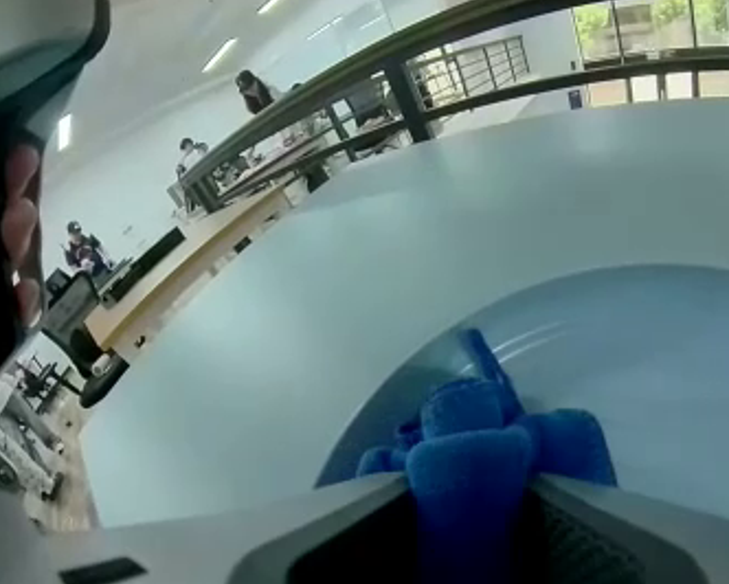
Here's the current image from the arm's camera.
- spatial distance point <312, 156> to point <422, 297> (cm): 115.2
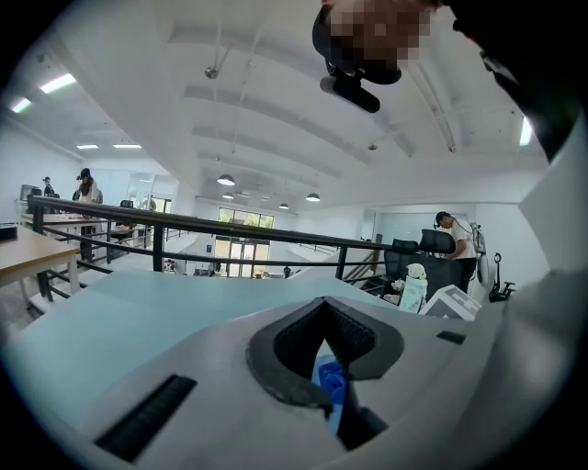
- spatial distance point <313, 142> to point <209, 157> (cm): 391.4
